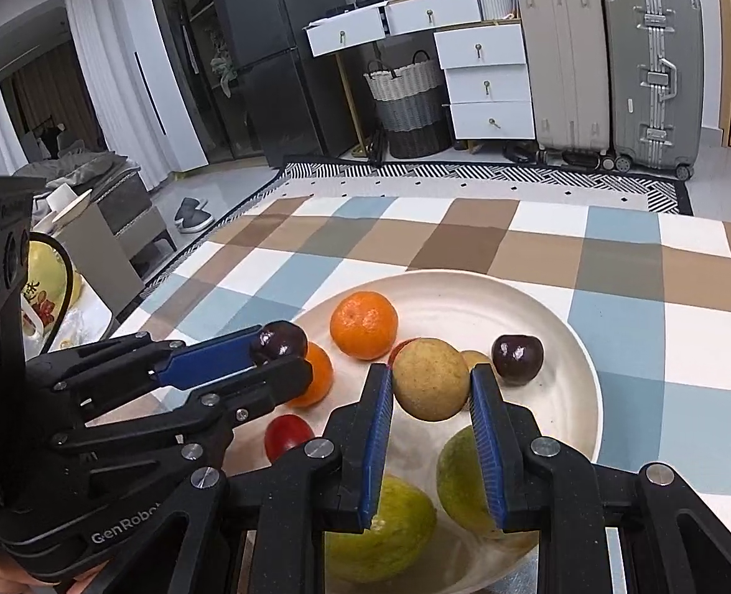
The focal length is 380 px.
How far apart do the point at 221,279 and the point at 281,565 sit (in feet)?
1.31

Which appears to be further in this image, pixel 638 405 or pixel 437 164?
pixel 437 164

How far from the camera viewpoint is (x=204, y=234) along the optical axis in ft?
6.25

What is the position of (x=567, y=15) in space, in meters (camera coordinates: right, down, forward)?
(0.675, -1.018, 0.944)

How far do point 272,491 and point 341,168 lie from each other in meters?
2.04

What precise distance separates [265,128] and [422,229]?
2.16 m

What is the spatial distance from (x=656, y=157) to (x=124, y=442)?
1644mm

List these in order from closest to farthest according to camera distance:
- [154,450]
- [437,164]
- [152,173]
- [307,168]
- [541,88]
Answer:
[154,450]
[541,88]
[437,164]
[307,168]
[152,173]

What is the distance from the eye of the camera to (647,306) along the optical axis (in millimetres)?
211

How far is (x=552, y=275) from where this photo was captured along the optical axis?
264 mm

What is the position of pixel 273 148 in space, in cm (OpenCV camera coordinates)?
(-61.0, -92.5, 225.1)

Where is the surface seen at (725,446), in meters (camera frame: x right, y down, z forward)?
(0.185, 0.085, 0.123)

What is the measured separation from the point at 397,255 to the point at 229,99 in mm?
2610

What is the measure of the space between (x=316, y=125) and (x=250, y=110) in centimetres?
55.7

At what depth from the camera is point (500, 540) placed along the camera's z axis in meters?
0.14

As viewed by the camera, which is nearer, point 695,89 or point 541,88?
point 695,89

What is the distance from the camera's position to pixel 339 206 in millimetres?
462

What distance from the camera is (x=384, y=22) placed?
137.7 cm

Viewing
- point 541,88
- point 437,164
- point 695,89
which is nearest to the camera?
point 695,89

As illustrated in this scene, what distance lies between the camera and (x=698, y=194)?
3.248 ft

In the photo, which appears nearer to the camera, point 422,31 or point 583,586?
point 583,586

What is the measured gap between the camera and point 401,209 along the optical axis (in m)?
0.41

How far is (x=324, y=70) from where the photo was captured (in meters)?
1.79
